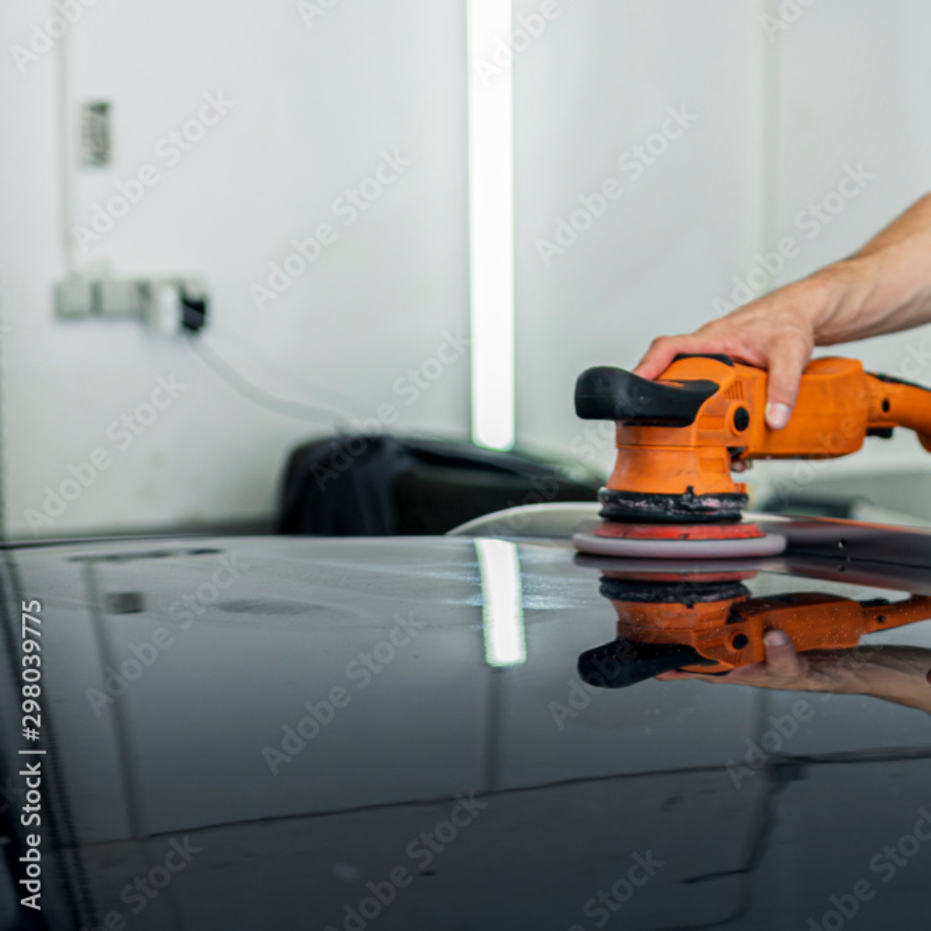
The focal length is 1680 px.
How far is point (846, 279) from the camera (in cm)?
160.0
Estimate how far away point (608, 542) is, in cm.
126.7
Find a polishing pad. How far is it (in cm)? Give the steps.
Location: (678, 545)
Edge pixels: (572, 540), (783, 545)
Apparent size = sqrt((783 - 572)^2 + (545 - 540)^2) = 211 px
Physical size: about 16.0 cm
Depth = focal length * physical size / apparent size = 1680 * 16.0 / 211 = 127.4 cm
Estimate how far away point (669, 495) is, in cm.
128.5
